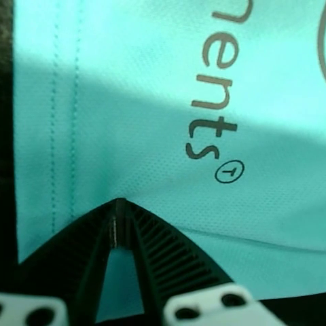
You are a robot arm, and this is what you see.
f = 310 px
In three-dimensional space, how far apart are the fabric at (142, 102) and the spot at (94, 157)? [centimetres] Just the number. 3
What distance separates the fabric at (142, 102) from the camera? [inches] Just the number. 5
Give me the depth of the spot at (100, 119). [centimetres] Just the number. 12
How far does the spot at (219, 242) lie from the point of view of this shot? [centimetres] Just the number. 15
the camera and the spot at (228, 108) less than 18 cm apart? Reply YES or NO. YES
